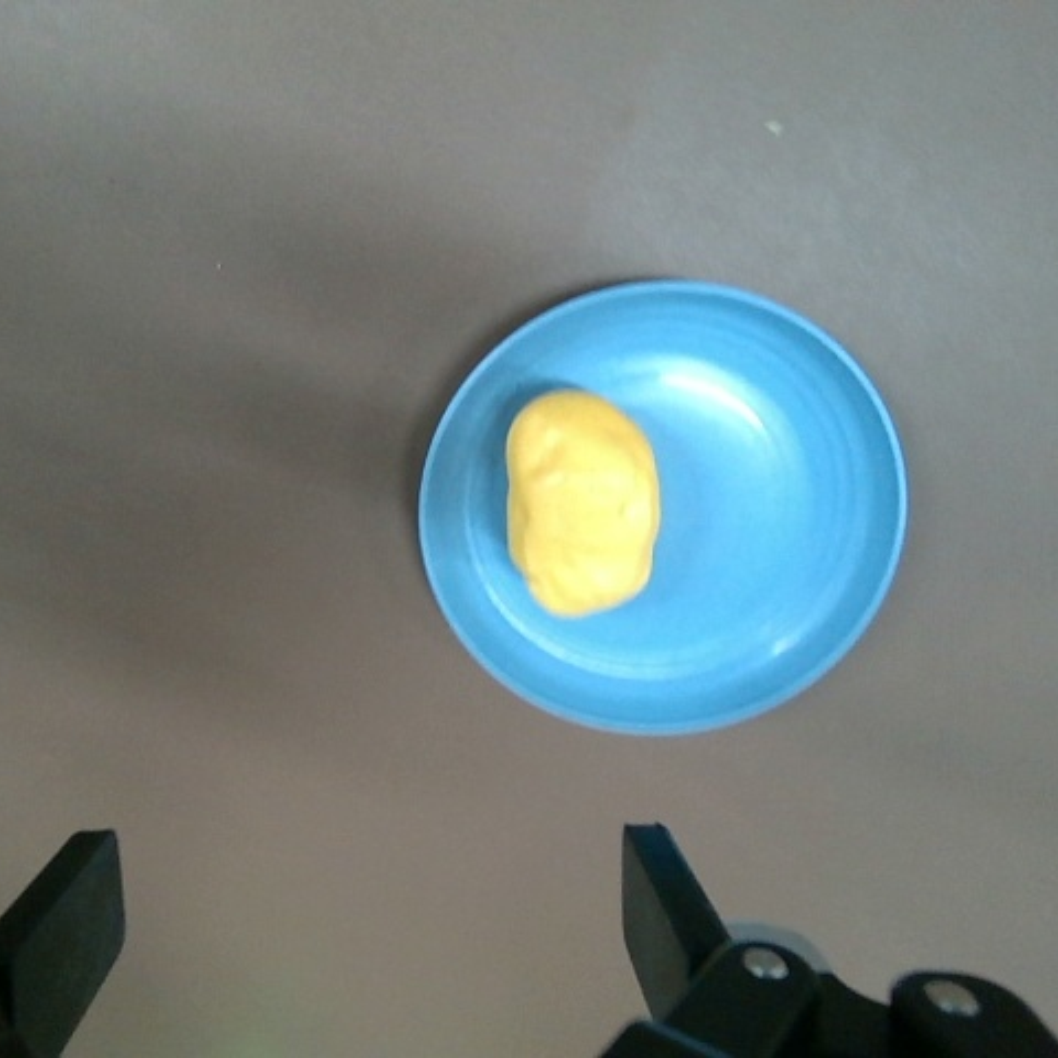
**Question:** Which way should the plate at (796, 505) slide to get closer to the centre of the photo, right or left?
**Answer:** left

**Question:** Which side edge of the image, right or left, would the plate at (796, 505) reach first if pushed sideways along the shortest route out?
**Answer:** right

